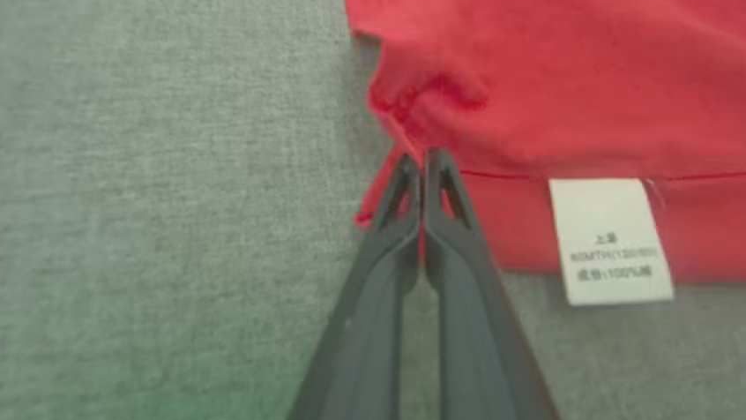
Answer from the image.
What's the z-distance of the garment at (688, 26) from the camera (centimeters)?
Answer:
Its depth is about 14.0 centimeters.
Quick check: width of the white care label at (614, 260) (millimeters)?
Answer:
26 millimeters or so.
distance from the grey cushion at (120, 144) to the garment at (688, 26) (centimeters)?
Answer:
About 17.4 centimeters, straight-line.
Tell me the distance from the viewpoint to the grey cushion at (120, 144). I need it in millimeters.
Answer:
That's 104 millimeters.
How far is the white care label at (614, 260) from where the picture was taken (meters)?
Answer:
I'd estimate 0.106 meters.
